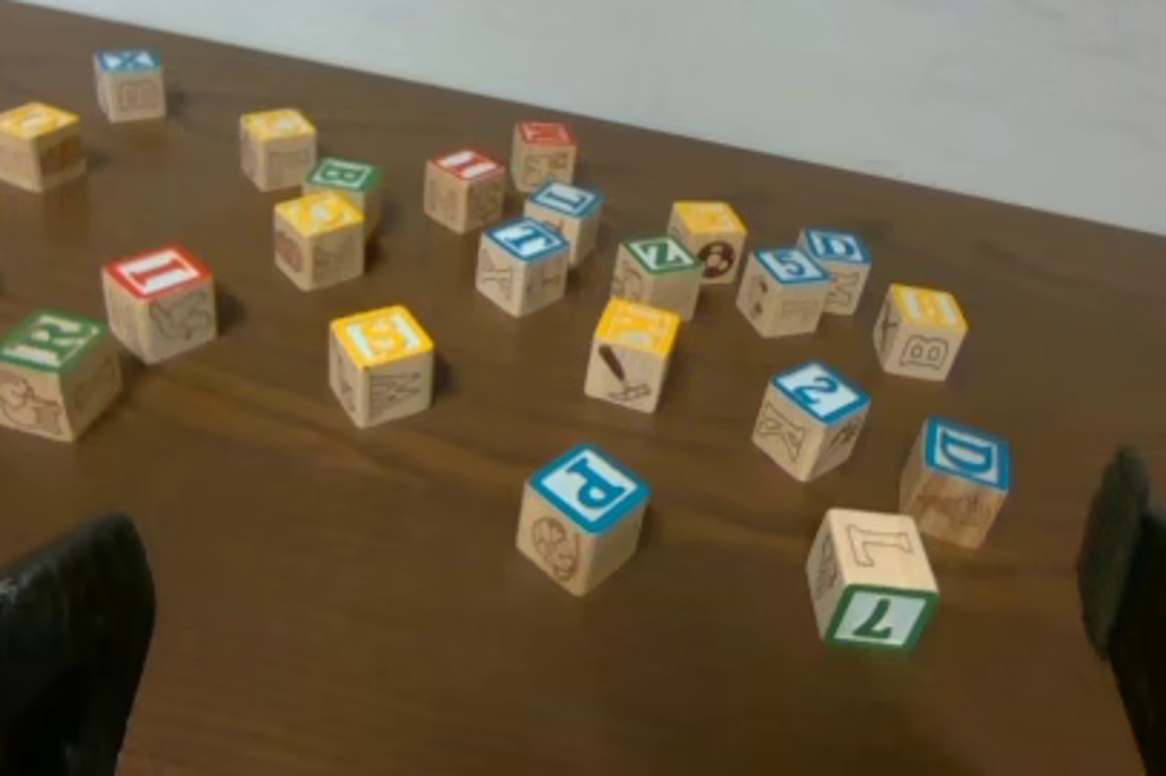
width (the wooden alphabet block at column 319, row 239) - 38 millimeters
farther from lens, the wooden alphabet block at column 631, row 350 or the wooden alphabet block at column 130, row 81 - The wooden alphabet block at column 130, row 81
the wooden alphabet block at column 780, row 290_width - 39 millimeters
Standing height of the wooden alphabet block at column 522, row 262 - 33 millimeters
